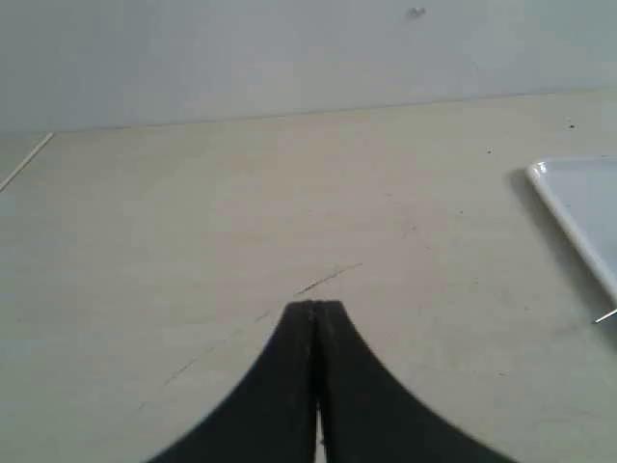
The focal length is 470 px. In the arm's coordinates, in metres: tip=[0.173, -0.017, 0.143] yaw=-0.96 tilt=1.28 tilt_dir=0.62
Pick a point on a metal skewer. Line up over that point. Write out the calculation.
Metal skewer: at (605, 315)
Spot straight below the gripper: below the picture
Error right in the picture ≈ 0.201 m
Error up in the picture ≈ 0.145 m
Picture right, in the arm's axes = (cos(yaw), sin(yaw)) = (cos(-0.96), sin(-0.96)) = (0.574, -0.819)
Picture up, in the arm's axes = (-sin(yaw), cos(yaw)) = (0.819, 0.574)
Move = error right × picture right + error up × picture up = 0.201 × (0.574, -0.819) + 0.145 × (0.819, 0.574) = (0.234, -0.081) m
New position = tip + move = (0.173, -0.017) + (0.234, -0.081) = (0.407, -0.098) m
Length of the move = √(0.234² + (-0.081)²) = 0.248 m
Lined up before the move (within 0.02 m)? 0.248 ≥ 0.02, so no
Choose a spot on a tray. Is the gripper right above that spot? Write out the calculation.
Tray: at (584, 199)
Spot straight below the gripper: below the picture
Error right in the picture ≈ 0.251 m
Error up in the picture ≈ 0.286 m
Picture right, in the arm's axes = (cos(yaw), sin(yaw)) = (cos(-0.96), sin(-0.96)) = (0.574, -0.819)
Picture up, in the arm's axes = (-sin(yaw), cos(yaw)) = (0.819, 0.574)
Move = error right × picture right + error up × picture up = 0.251 × (0.574, -0.819) + 0.286 × (0.819, 0.574) = (0.378, -0.041) m
New position = tip + move = (0.173, -0.017) + (0.378, -0.041) = (0.551, -0.058) m
Length of the move = √(0.378² + (-0.041)²) = 0.380 m
Lined up (within 0.02 m)? 0.380 ≥ 0.02, so no
